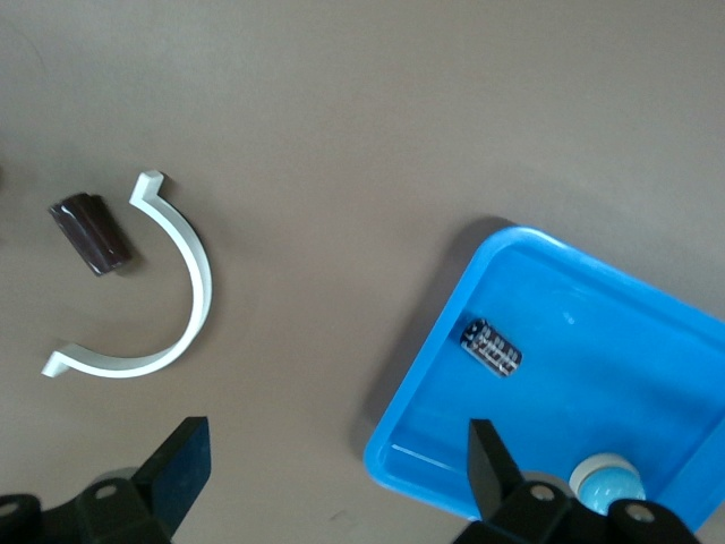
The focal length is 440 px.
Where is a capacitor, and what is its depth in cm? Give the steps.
Location: (489, 348)
Opposite edges: (467, 328), (514, 370)
Apparent size = √((514 − 467)² + (370 − 328)²) = 63 px
True size ≈ 5.2 cm
Distance = focal length × true size / apparent size = 440 × 5.2 / 63 = 36.3 cm
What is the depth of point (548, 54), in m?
0.325
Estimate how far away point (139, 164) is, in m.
0.343
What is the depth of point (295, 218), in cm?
35.8
